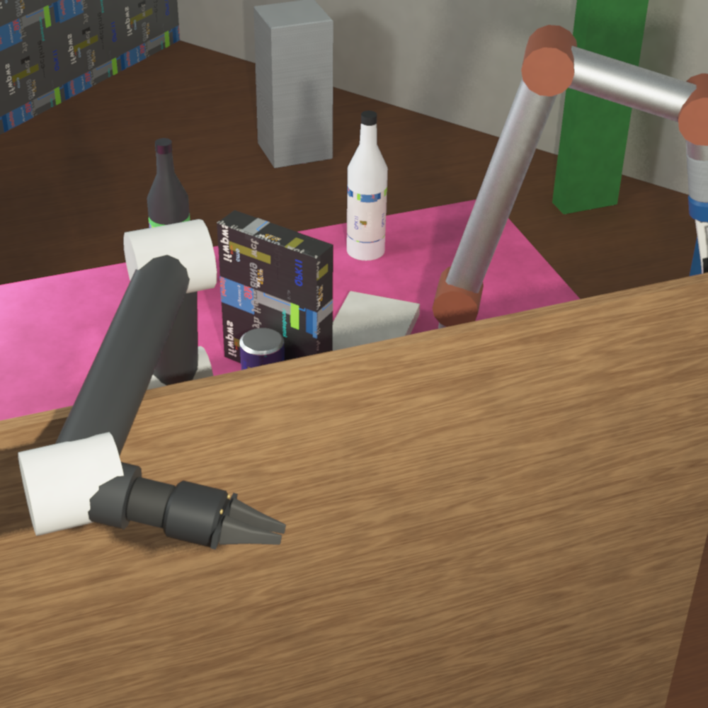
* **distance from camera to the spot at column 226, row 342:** 7.7 ft
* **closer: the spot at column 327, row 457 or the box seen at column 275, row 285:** the spot at column 327, row 457
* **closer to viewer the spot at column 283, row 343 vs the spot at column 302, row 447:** the spot at column 302, row 447
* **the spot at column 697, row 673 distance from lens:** 9.5 ft
